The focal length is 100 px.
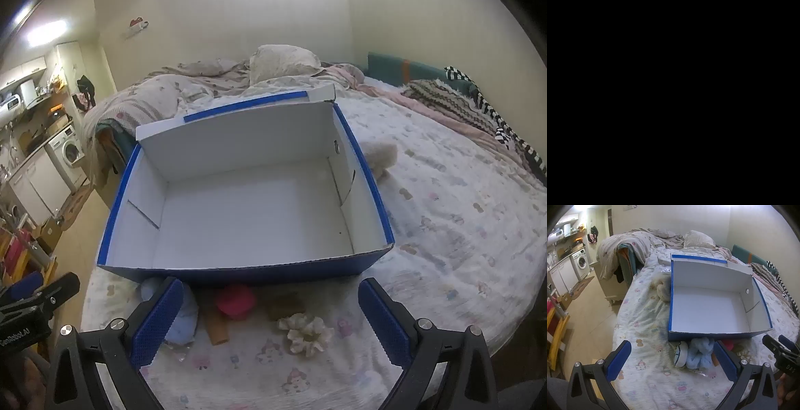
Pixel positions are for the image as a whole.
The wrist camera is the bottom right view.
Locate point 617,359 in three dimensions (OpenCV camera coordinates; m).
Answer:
(-0.049, 0.042, 0.069)

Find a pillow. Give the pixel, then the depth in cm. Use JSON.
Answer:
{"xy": [697, 239], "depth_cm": 94.9}

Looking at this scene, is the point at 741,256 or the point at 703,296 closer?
the point at 703,296

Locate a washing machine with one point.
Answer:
(581, 263)

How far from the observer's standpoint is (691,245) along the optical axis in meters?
0.976

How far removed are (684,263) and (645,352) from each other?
0.296 meters

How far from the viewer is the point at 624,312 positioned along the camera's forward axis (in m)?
0.341

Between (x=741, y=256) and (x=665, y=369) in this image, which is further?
(x=741, y=256)

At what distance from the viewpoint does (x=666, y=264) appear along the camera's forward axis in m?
0.620

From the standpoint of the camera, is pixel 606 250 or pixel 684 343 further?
pixel 606 250

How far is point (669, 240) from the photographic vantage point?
1.174 m

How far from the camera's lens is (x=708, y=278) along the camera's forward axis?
0.334 meters

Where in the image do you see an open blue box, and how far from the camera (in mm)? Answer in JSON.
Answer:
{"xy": [671, 303], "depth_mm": 212}

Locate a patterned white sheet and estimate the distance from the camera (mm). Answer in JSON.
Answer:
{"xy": [644, 328], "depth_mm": 299}

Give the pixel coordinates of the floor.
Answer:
(586, 307)

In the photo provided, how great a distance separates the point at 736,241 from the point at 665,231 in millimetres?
1261

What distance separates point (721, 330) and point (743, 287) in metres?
0.240

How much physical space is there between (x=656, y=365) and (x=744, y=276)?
0.442m

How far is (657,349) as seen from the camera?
10.10 inches

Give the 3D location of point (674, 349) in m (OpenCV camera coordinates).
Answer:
(0.007, 0.104, 0.260)

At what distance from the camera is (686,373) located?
213mm

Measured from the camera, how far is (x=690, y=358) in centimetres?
20.3
